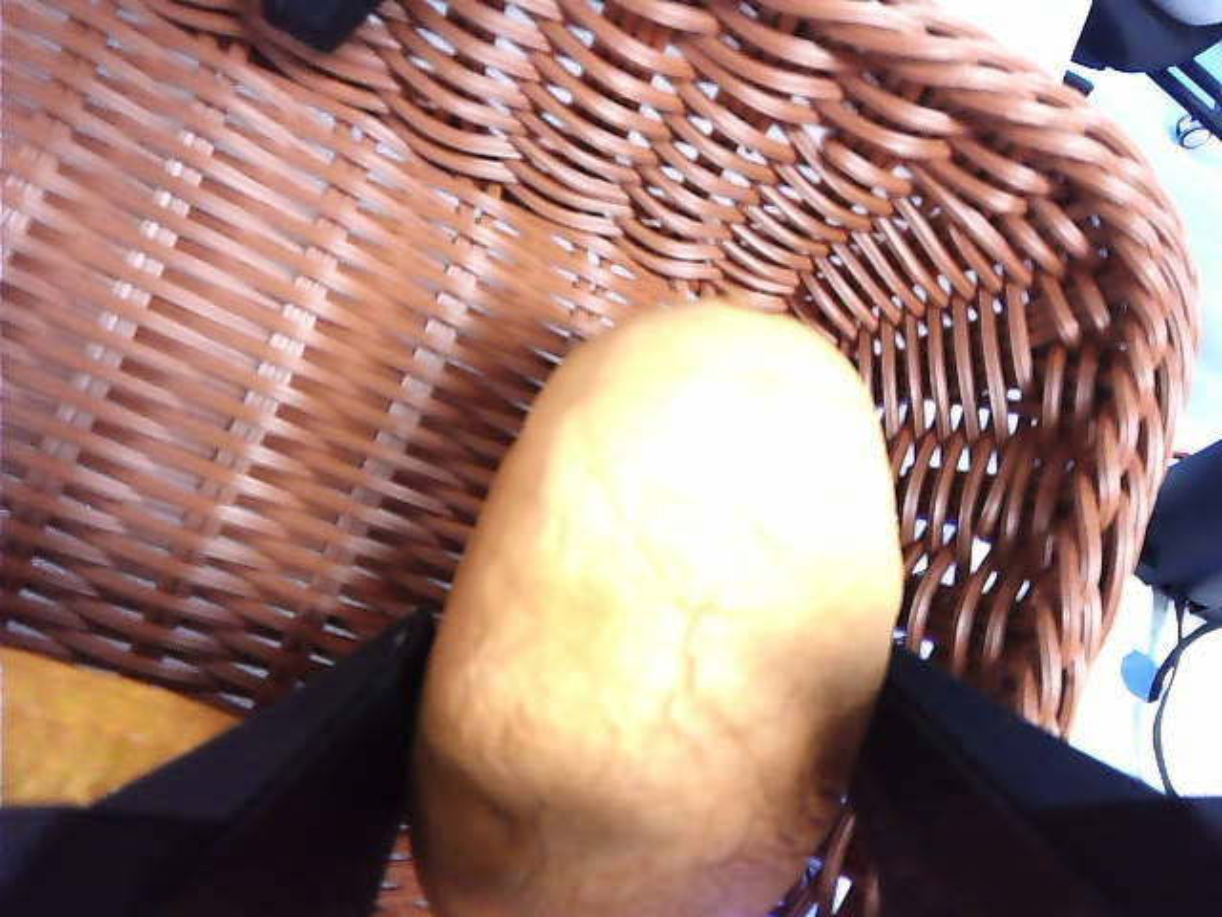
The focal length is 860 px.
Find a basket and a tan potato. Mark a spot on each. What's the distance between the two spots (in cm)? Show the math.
Basket: at (302, 272), depth ≈ 18.5 cm
Tan potato: at (659, 660), depth ≈ 9.5 cm
Gap in the image plane ≈ 9.5 cm
Depth gap = 18.5 - 9.5 = 9.0 cm
Distance = sqrt(gap in the image plane^2 + depth gap^2) = sqrt(9.5^2 + 9.0^2) = 13.1 cm
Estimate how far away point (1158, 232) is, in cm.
17.0
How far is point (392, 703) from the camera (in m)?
0.111
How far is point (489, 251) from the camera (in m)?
0.198
